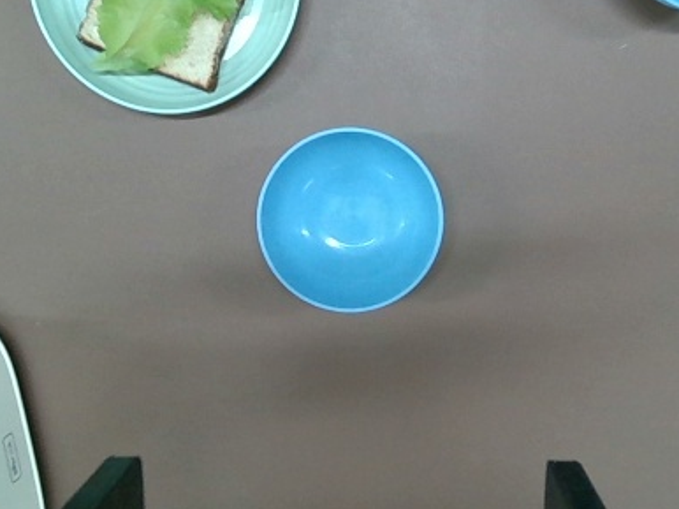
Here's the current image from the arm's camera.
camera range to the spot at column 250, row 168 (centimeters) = 54.3
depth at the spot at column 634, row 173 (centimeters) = 52.4
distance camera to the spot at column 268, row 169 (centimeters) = 54.2
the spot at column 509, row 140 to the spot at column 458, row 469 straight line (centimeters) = 27.8
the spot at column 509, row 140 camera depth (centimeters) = 52.5
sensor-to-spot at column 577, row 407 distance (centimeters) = 56.3
